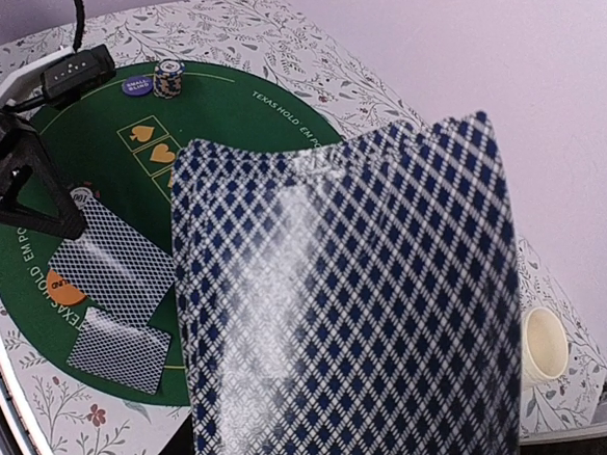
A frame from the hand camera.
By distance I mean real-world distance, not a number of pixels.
The distance from the spot at pixel (560, 94) to the spot at pixel (95, 311) is 647mm.
In camera coordinates, the spot at pixel (95, 311) has a depth of 280mm.
The spot at pixel (386, 82) lies at roughly 641mm from the camera.
Taking depth into account, the spot at pixel (173, 404) and the spot at pixel (66, 21) are 683mm apart.
From the viewpoint of this photo, the spot at pixel (173, 404) is 269mm away.
The scene depth at the spot at pixel (66, 21) is 489mm.
